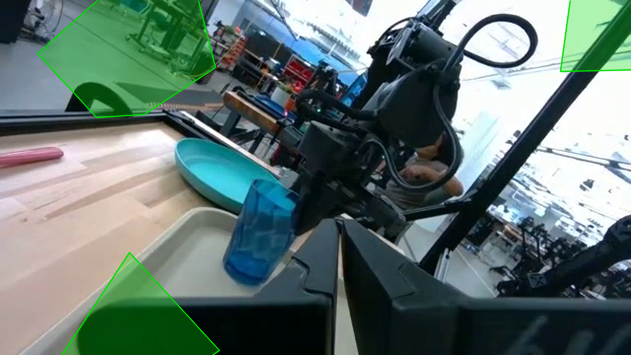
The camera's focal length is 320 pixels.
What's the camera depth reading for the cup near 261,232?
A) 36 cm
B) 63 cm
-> A)
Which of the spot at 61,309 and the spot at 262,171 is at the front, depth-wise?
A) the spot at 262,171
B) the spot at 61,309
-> B)
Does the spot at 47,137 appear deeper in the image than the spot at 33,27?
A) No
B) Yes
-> A)
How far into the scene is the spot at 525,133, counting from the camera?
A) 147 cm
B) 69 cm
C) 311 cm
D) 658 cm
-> B)
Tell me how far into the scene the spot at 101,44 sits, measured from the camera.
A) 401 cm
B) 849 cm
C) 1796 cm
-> A)
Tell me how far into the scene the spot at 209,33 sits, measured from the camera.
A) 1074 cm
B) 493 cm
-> B)
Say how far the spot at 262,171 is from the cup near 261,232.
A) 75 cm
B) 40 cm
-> B)
